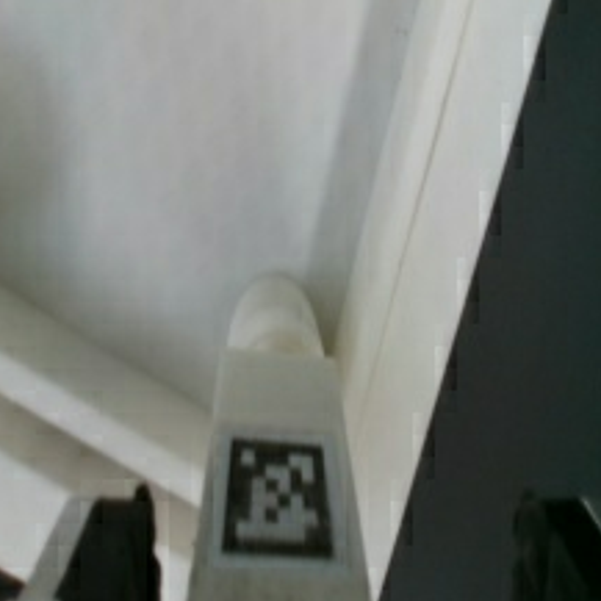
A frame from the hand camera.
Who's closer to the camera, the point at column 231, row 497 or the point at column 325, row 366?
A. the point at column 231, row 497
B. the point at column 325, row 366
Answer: A
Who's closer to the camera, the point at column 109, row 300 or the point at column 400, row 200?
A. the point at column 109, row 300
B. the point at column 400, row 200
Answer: B
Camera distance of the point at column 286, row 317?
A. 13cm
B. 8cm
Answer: A
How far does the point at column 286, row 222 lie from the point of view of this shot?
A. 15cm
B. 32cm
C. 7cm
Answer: A
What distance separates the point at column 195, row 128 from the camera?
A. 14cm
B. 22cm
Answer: A
